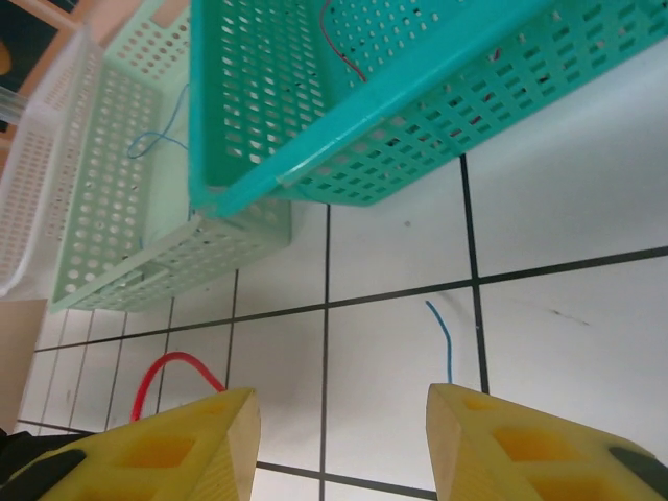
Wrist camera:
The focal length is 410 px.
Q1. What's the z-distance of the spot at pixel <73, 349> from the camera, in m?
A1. 0.536 meters

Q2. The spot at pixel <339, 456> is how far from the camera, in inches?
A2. 9.1 inches

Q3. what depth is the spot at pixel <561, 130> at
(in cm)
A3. 19.9 centimeters

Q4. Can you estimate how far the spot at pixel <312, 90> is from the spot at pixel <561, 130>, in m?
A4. 0.175 meters

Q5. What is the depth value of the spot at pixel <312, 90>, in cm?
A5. 30.4 centimeters

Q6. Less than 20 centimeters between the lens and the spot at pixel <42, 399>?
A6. No

